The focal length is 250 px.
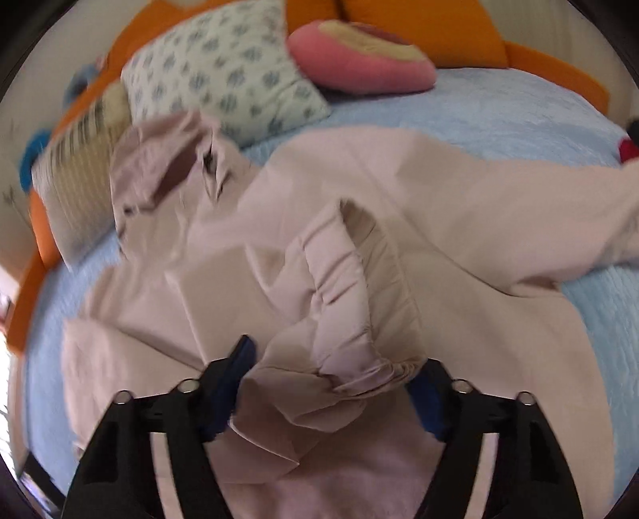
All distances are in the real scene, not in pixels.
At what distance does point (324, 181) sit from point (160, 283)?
7.20 inches

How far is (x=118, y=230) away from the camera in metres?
0.327

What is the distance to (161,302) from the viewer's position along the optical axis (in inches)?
7.50

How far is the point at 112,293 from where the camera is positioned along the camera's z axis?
0.225m

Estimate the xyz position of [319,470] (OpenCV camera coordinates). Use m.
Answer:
(-0.001, 0.099, 0.095)

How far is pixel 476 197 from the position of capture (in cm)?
13.0

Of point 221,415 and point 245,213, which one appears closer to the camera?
point 221,415

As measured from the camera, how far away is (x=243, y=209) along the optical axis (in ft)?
0.710

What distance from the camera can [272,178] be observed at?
0.209 m

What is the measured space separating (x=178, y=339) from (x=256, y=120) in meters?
0.373

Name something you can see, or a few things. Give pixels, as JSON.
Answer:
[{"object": "cuff", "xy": [360, 279]}]

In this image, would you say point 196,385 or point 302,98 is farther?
point 302,98

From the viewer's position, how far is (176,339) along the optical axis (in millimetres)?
163

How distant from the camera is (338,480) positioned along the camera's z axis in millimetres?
90

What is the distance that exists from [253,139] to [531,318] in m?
0.457

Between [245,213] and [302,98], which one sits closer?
[245,213]

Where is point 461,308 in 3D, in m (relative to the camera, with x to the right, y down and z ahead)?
(0.069, 0.016, 0.106)

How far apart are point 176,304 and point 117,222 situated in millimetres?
315
